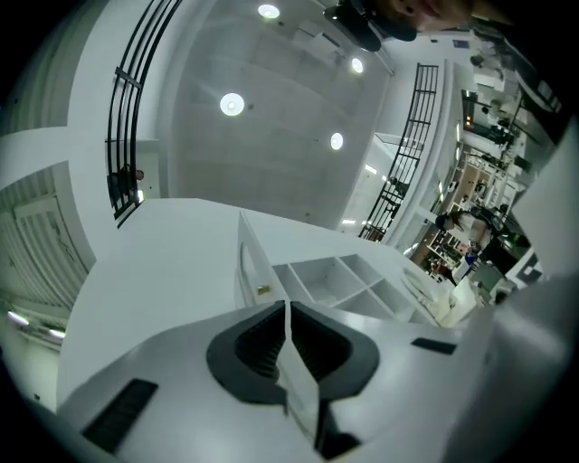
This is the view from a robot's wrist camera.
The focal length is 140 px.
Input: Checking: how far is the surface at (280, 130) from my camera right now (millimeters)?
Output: 3914 mm
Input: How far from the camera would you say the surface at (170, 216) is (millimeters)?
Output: 1329 mm
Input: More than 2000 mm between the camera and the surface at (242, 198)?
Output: Yes
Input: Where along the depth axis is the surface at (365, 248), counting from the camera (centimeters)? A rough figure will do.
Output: 206 cm
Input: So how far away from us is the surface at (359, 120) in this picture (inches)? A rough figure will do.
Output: 169 in
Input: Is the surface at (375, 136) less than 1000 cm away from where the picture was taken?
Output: Yes
